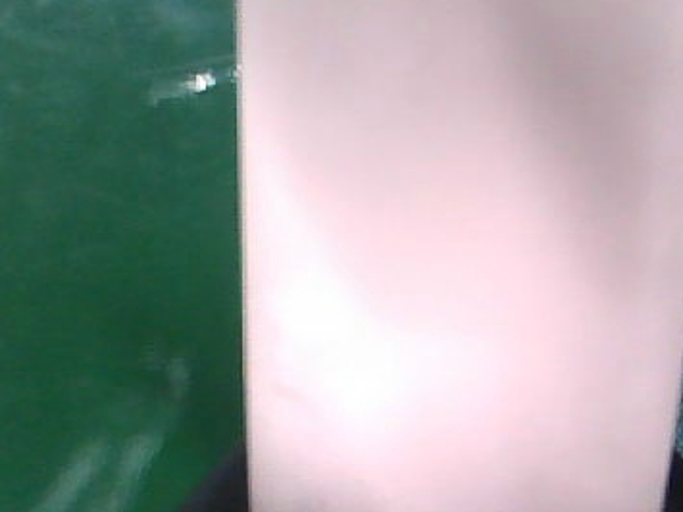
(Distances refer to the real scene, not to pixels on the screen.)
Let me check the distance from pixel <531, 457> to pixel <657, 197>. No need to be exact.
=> Looks like 1 inch.
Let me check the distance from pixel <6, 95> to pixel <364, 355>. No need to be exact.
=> Looks like 3 inches.
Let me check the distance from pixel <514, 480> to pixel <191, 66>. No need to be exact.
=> Looks like 3 inches.
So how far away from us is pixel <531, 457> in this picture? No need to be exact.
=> About 3 inches.
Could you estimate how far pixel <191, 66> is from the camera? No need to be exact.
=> Pixel <191, 66> sits about 5 inches away.
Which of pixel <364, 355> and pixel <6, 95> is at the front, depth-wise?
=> It looks like pixel <364, 355> is nearer.
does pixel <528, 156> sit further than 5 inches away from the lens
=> No
